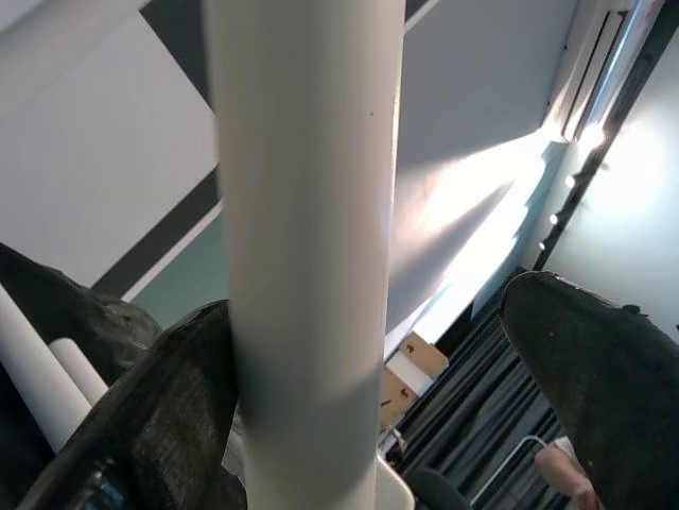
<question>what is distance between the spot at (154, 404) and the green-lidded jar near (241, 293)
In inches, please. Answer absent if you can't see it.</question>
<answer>absent</answer>
